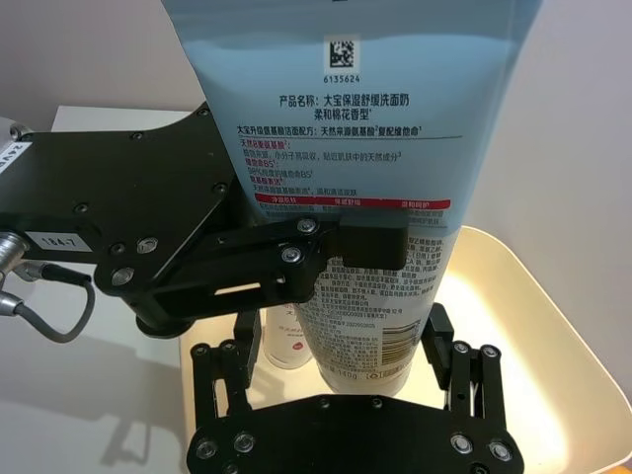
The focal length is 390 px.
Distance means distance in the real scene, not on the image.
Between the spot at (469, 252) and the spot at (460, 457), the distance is three hundred seventy-six millimetres.
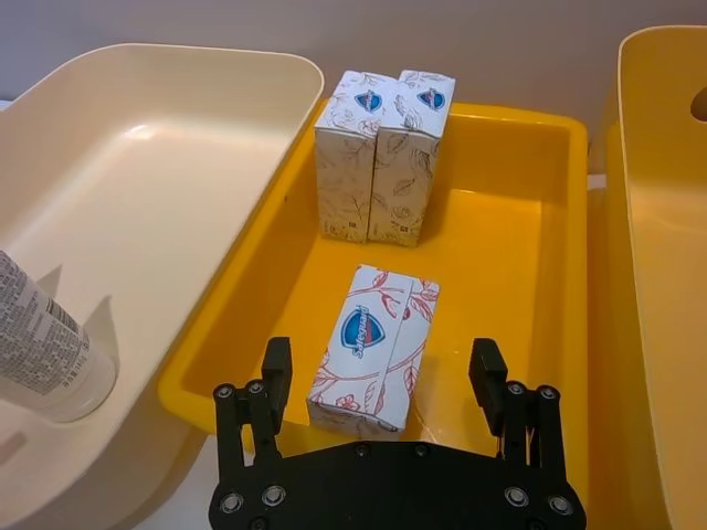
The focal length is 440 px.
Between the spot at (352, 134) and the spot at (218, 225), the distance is one hundred fifty-nine millimetres.
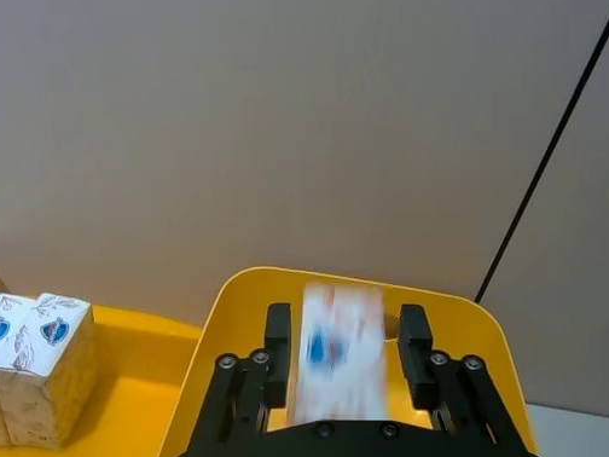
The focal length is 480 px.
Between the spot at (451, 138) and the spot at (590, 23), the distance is eighty-seven millimetres.
